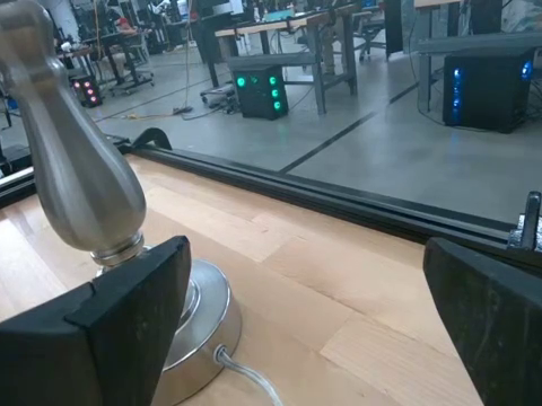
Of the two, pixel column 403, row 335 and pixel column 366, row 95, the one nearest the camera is pixel column 403, row 335.
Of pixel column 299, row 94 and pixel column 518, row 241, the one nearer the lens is pixel column 518, row 241.
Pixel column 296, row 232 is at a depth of 39 cm.
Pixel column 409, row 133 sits 229 cm from the camera.
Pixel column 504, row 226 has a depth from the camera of 32 cm.
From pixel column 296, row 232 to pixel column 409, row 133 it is 213 cm.
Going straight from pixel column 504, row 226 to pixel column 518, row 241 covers 4 cm.
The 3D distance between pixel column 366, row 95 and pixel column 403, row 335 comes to 309 cm.
